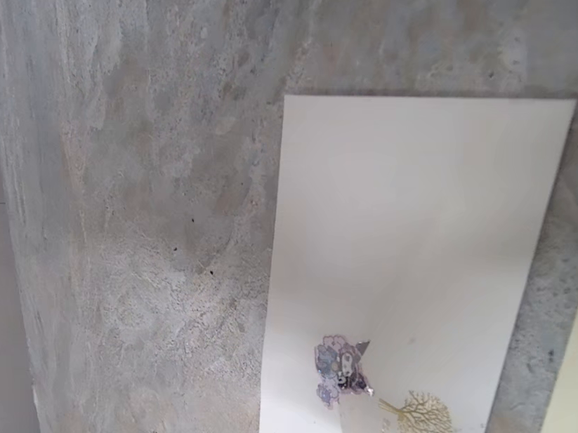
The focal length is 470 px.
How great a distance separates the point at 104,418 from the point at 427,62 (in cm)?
39.9

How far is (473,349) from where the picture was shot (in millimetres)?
157

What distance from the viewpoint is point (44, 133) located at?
1.485 ft

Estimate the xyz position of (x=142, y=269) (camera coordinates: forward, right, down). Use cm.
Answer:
(33.1, -10.5, 3.8)

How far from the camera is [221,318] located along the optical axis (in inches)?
10.43

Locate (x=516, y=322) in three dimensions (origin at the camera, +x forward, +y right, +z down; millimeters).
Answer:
(149, 71, 32)

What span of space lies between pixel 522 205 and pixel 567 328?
36 mm

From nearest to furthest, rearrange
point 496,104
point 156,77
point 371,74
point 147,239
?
1. point 496,104
2. point 371,74
3. point 156,77
4. point 147,239

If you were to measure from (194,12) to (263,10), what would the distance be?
0.05 meters

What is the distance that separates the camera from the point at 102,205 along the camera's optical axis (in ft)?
1.22

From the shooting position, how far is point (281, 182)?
22.3 cm

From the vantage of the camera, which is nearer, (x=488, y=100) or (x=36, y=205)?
(x=488, y=100)

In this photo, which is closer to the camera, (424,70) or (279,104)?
(424,70)

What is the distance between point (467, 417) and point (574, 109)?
0.307 feet

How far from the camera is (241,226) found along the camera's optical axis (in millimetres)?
247

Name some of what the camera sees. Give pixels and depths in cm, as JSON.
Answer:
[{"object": "pale envelope", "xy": [405, 252], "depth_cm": 17.7}]

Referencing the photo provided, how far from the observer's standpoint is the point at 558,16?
0.14 metres

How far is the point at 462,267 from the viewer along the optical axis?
16.1 centimetres
